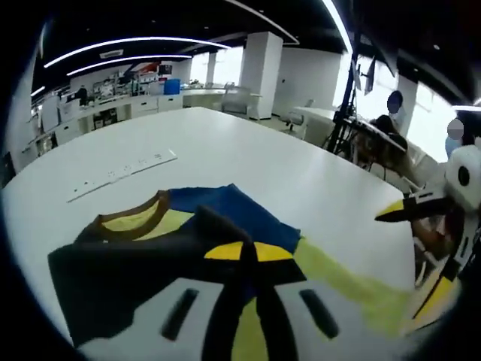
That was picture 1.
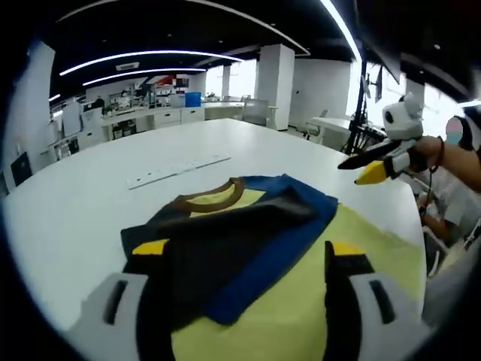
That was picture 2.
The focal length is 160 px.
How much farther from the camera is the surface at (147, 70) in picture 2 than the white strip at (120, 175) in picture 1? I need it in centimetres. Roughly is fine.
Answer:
376
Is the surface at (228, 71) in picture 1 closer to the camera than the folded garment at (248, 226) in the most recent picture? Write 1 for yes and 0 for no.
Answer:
0
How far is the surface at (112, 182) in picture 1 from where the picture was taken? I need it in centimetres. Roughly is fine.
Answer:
24
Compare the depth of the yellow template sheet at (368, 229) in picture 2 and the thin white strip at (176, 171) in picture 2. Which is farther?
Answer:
thin white strip
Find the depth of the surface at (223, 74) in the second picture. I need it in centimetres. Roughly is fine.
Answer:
531
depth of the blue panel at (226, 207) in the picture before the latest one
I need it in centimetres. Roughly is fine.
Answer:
23
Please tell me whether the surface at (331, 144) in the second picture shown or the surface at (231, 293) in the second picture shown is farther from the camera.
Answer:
surface at (331, 144) in the second picture shown
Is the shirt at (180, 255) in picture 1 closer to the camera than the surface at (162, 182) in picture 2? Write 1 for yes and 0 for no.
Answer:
1
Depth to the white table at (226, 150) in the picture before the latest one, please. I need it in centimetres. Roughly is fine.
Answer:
41
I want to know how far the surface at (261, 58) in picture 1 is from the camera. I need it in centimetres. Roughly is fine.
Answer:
322
